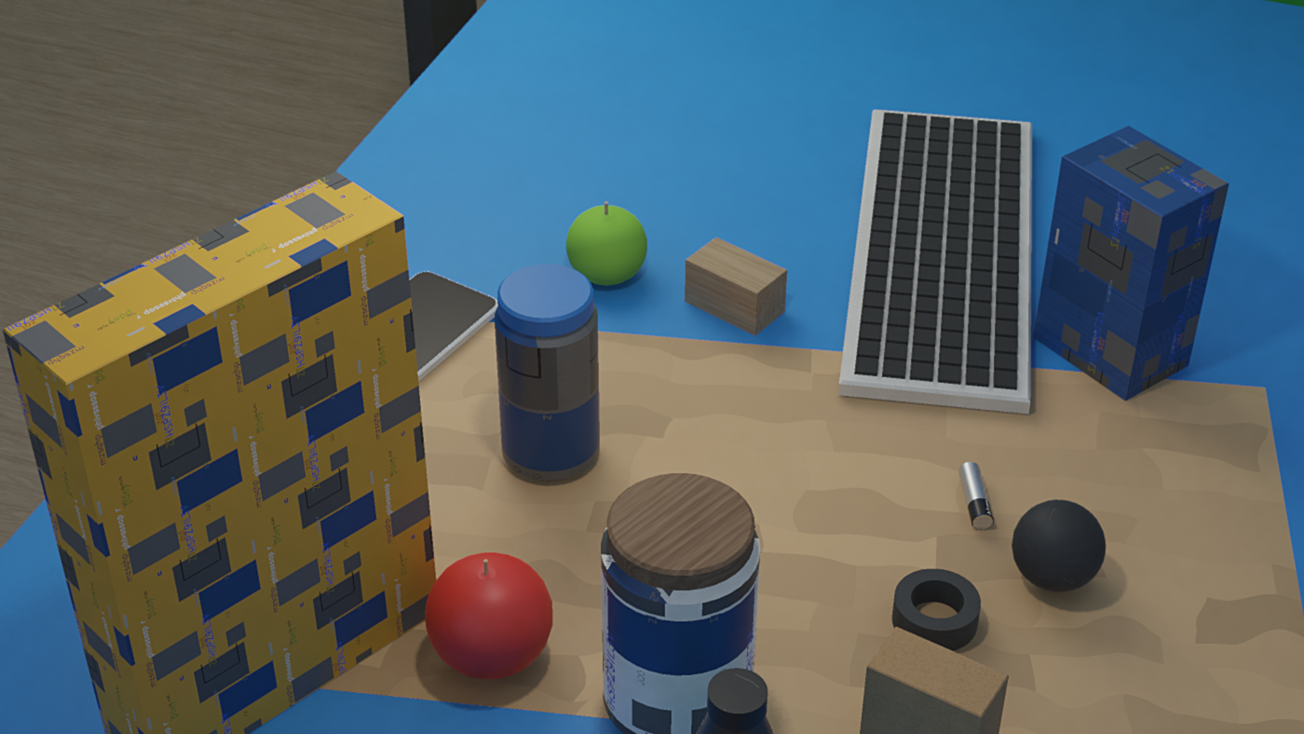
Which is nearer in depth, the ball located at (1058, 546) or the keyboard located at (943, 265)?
ball
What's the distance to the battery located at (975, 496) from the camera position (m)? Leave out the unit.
1.29
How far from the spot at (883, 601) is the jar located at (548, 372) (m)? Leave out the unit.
0.25
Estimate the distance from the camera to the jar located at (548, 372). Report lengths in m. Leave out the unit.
1.25
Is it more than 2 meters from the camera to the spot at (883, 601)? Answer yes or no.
No.
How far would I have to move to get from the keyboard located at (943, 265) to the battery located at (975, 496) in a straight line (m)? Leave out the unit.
0.25
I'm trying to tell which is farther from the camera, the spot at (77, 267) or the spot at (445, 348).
spot at (77, 267)
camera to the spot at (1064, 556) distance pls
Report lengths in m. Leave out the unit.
1.20
